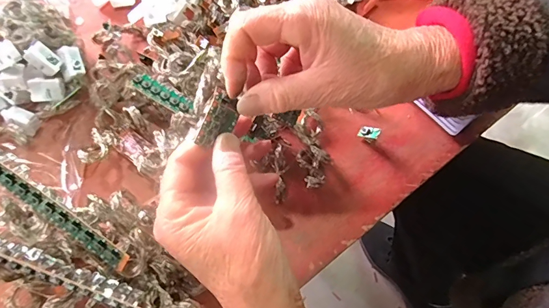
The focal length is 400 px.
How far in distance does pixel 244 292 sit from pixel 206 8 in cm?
28.4

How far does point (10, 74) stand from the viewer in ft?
1.10

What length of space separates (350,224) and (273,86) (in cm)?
14.2

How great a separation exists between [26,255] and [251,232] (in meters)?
0.15

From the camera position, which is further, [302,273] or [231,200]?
[302,273]

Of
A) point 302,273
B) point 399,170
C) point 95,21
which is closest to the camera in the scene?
point 302,273

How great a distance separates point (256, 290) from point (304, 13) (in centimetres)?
15.7

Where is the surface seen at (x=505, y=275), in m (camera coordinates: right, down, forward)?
(0.235, 0.124, 0.403)

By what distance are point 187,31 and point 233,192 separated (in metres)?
0.22

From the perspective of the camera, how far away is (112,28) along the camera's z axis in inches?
14.91

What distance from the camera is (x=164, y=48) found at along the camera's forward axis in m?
0.38

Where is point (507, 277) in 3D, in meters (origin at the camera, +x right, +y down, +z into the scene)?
(0.235, 0.125, 0.399)

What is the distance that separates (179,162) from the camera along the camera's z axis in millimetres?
244

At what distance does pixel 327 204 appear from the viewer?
1.076ft

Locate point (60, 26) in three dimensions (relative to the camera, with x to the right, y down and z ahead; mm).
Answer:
(-192, -114, 354)

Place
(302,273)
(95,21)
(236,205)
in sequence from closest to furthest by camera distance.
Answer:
(236,205)
(302,273)
(95,21)

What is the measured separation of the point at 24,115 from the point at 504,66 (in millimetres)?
373

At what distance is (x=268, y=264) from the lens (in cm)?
21.9

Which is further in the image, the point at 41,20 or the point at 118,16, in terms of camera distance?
the point at 118,16

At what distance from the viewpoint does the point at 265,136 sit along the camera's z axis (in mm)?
329

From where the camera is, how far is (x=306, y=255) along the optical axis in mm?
311

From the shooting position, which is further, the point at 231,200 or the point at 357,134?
the point at 357,134

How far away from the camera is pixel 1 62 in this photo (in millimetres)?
332
